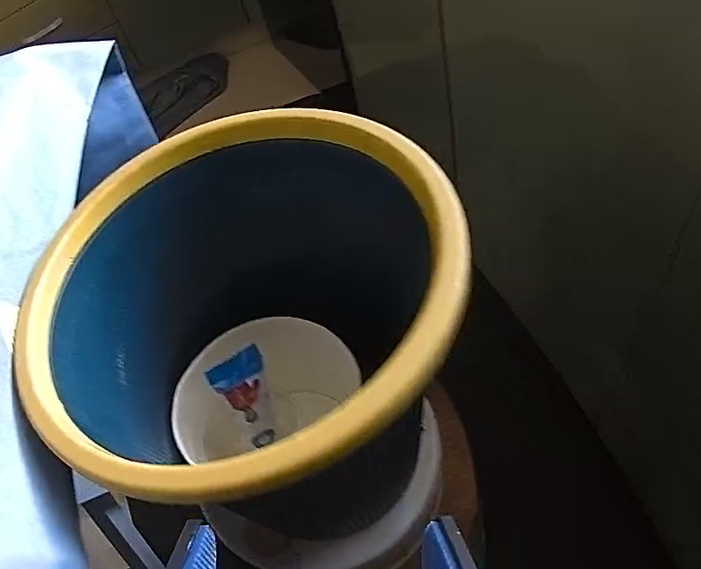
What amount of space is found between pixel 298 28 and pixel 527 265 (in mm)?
886

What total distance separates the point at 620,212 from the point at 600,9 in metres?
0.197

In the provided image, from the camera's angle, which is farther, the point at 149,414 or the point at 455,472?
the point at 455,472

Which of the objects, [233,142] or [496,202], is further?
[496,202]

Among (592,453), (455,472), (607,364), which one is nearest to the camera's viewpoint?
(455,472)

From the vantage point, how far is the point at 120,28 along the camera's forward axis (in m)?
1.572

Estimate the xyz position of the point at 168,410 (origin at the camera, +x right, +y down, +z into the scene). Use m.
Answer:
(-0.126, 0.084, 0.358)

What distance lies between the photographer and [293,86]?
1565 millimetres

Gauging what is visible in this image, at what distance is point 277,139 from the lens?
1.040ft

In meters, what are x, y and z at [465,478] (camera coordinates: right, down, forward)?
(0.111, 0.179, 0.486)

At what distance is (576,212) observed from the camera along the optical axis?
22.13 inches

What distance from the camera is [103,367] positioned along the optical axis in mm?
301

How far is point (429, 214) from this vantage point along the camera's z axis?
250 mm

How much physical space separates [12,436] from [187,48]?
1.831m

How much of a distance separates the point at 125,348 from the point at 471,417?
0.594 metres

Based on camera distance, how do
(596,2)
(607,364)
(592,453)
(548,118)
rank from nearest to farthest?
(596,2) → (548,118) → (607,364) → (592,453)

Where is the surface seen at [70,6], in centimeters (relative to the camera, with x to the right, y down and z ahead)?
(-84.1, -94.2, 142.9)

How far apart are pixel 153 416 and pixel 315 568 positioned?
180mm

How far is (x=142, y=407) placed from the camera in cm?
33.1

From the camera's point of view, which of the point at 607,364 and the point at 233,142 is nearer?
the point at 233,142

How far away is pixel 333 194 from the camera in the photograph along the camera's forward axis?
1.075 ft

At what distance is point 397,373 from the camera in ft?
0.644

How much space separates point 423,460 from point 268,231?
0.214 m
